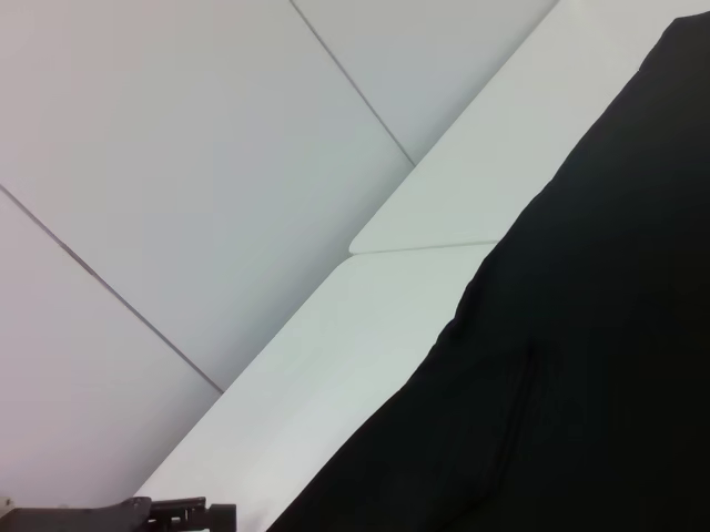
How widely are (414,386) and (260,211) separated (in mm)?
407

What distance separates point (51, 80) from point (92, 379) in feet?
1.046

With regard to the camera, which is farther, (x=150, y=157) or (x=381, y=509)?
(x=150, y=157)

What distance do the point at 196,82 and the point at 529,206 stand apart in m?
0.417

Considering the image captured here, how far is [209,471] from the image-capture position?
622 mm

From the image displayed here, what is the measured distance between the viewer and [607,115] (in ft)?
2.039

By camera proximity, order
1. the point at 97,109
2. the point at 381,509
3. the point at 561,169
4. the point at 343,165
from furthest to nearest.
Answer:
1. the point at 343,165
2. the point at 97,109
3. the point at 561,169
4. the point at 381,509

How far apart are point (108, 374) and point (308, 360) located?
243 mm

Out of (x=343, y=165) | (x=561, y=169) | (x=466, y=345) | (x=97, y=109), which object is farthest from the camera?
(x=343, y=165)

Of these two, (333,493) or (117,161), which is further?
(117,161)

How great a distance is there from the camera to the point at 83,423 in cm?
73.4

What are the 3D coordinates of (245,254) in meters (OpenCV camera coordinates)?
(-0.140, -0.017, 0.816)

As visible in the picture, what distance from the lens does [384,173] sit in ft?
2.976

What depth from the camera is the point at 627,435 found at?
336 millimetres

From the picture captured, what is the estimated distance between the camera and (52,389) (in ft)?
2.355

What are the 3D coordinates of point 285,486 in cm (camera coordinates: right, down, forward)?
(-5.8, 16.7, 51.7)

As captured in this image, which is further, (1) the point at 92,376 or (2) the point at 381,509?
(1) the point at 92,376

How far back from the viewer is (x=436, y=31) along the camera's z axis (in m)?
0.934

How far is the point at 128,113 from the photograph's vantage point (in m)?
0.740

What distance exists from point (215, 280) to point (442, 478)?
0.473 metres

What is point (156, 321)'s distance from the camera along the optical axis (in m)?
0.769

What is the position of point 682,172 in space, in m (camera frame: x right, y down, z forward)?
(0.226, -0.068, 0.478)

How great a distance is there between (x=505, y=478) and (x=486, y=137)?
0.515 m
